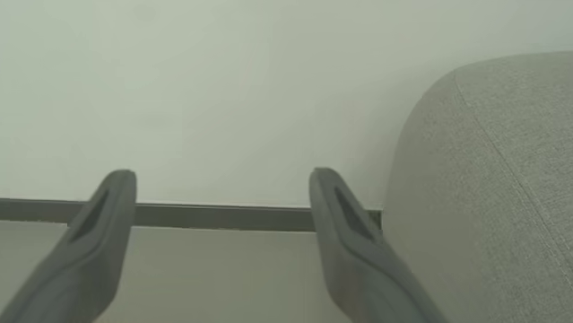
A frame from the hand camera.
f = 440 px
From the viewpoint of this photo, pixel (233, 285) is 0.636 m away.
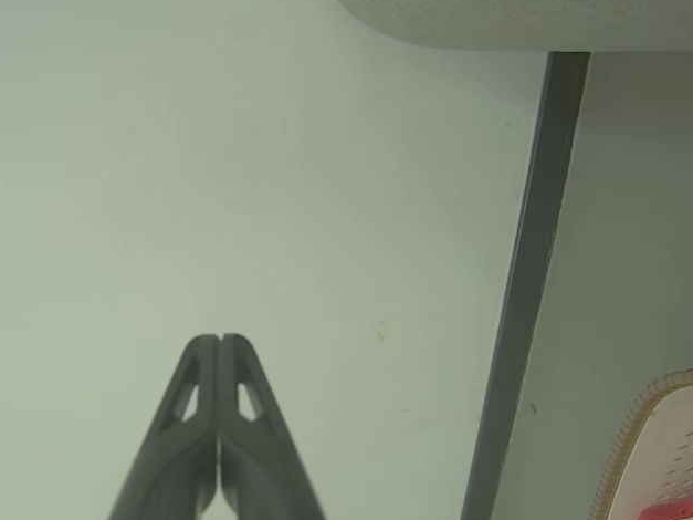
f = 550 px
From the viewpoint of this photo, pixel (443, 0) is 0.321 m away.
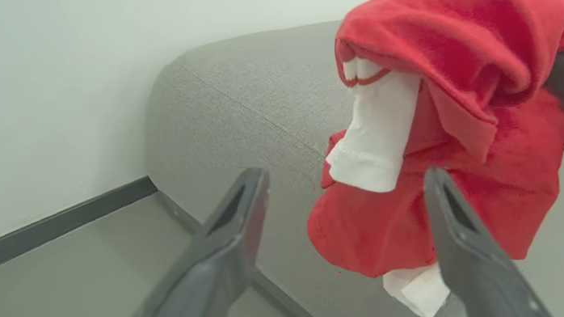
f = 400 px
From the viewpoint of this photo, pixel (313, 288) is 0.516 m away.
